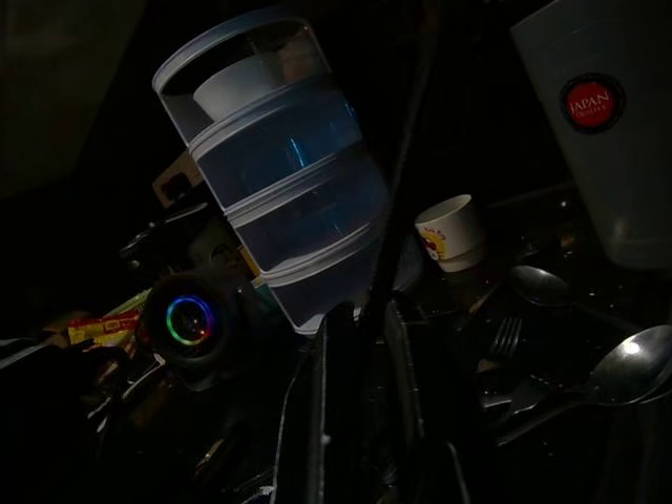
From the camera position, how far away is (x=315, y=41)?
56.2 cm

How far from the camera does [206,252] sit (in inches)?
30.69

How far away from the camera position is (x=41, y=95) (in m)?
0.88

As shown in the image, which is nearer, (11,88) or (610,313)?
(610,313)

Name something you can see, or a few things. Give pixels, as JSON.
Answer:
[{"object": "dark slender utensil", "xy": [405, 200]}]

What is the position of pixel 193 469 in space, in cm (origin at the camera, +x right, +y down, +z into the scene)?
(-15.2, 23.8, 44.3)

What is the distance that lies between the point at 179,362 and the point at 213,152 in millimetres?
299

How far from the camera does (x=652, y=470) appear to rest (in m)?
0.23

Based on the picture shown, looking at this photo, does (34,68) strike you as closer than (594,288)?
No

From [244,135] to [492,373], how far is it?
39.0cm

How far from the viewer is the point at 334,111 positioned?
0.58m

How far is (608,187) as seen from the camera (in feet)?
1.16

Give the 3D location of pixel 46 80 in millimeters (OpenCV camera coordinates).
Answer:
(-579, -330, 836)

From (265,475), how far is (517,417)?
0.748 feet

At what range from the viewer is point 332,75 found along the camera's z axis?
57.6 cm

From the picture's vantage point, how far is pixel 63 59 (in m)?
0.80

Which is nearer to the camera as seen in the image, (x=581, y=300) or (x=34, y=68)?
(x=581, y=300)

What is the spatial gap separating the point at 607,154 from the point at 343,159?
0.983 ft
